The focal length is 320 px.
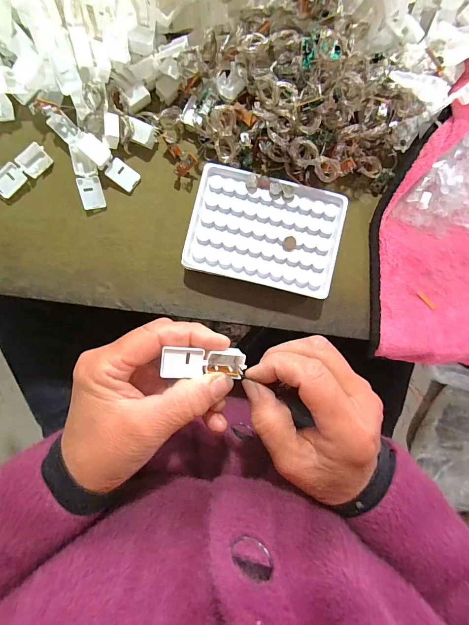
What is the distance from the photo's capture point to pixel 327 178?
0.267m

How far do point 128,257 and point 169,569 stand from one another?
0.782ft

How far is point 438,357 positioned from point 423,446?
828 mm

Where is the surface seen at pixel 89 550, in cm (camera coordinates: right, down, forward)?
(-8.7, 14.3, 19.4)

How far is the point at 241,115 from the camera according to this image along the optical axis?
0.276 m

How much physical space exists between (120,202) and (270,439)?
0.242 m

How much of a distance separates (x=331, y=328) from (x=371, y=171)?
5.87 inches

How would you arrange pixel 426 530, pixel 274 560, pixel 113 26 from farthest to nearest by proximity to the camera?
pixel 113 26
pixel 426 530
pixel 274 560

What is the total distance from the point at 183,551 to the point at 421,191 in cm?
35.0

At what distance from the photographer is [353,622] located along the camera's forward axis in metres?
0.164

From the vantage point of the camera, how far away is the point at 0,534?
0.193 meters

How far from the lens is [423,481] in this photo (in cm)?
24.6

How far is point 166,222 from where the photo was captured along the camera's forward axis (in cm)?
29.7

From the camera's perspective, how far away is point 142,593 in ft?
0.595

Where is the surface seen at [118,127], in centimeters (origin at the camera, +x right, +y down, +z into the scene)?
(-10.2, -16.4, 28.4)

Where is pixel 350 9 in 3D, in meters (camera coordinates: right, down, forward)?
(0.097, -0.256, 0.271)

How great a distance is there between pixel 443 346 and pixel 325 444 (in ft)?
0.601

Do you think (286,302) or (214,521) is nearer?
(214,521)

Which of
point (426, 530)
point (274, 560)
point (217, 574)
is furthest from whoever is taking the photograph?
point (426, 530)

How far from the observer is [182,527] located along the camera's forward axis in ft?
0.723

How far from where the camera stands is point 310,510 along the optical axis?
22.3 cm

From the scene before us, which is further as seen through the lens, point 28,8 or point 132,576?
point 28,8
